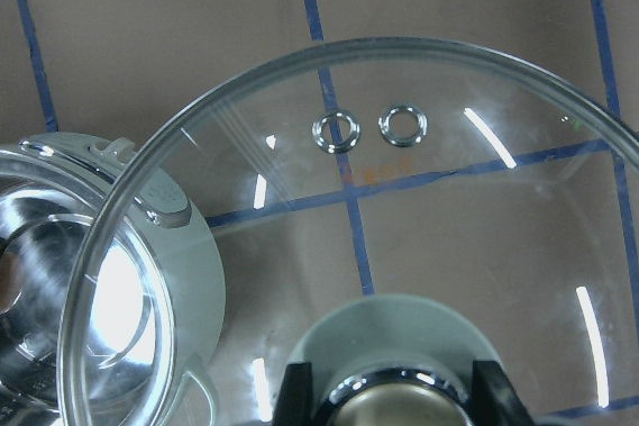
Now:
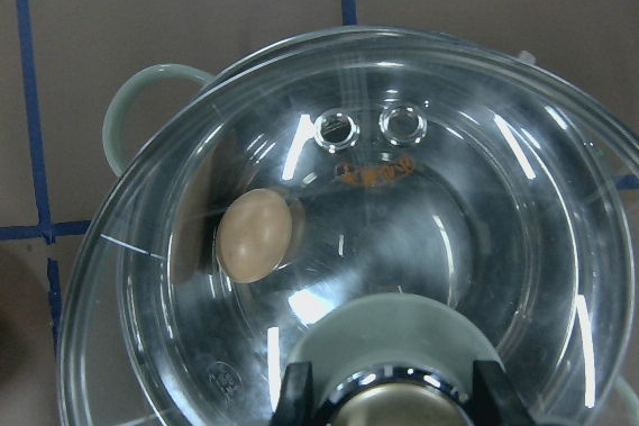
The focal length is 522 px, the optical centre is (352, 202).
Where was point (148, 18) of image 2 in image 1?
out of view
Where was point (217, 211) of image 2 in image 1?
out of view
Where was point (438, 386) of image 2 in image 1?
moved
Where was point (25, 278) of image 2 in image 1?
out of view
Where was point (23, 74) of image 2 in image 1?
out of view
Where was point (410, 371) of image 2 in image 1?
moved
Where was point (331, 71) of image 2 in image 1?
out of view
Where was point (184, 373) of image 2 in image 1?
out of view
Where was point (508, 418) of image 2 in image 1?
on the gripper
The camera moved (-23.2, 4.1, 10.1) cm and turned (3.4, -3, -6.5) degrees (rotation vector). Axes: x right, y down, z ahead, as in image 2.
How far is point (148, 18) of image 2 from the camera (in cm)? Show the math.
Match in image 1: out of view, so can't triangulate
Depth by eye ≈ 38.2 cm
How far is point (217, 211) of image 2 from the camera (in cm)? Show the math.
Match in image 1: out of view, so can't triangulate
Depth by eye ≈ 25.2 cm
